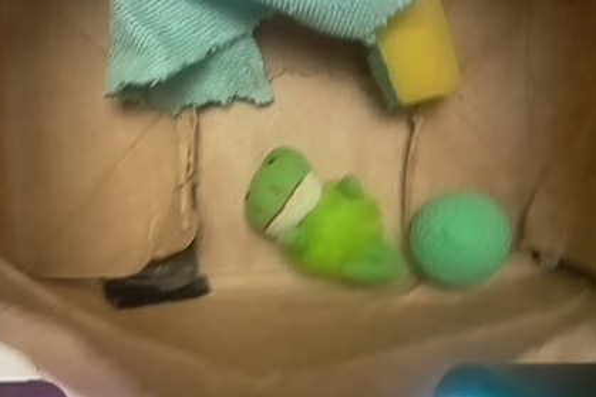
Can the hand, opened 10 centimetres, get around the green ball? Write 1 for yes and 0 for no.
1
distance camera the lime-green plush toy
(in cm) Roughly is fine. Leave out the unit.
21
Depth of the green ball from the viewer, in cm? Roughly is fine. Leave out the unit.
20
